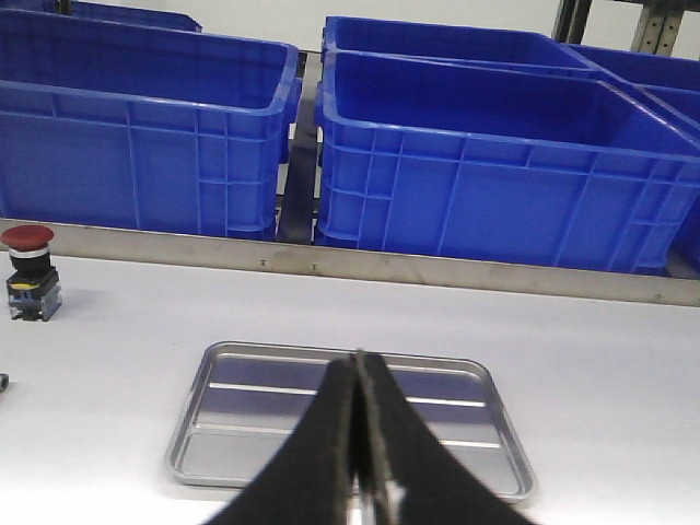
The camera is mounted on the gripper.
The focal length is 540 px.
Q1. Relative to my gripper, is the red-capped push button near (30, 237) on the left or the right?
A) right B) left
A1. B

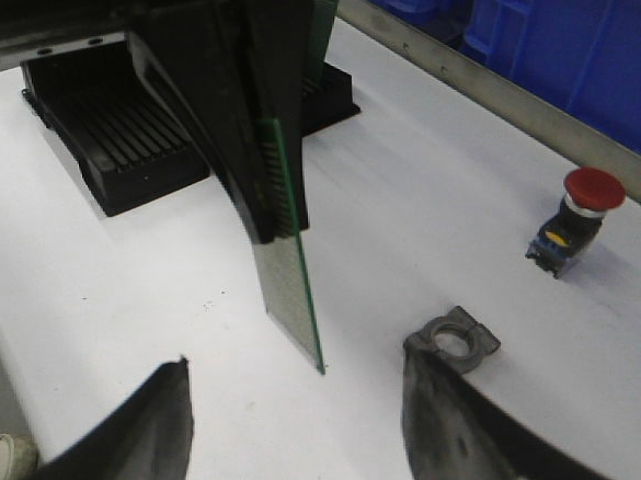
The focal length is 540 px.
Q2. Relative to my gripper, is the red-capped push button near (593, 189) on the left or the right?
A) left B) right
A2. B

